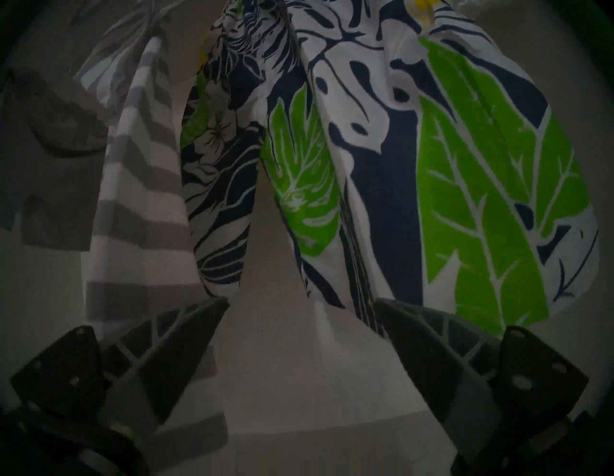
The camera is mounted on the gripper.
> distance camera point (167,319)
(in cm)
8.1 centimeters
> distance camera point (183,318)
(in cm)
8.3 centimeters
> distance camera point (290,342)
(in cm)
46.2 centimeters
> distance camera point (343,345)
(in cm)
44.5 centimeters
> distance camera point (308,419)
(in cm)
43.1 centimeters
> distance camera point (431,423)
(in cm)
35.6 centimeters
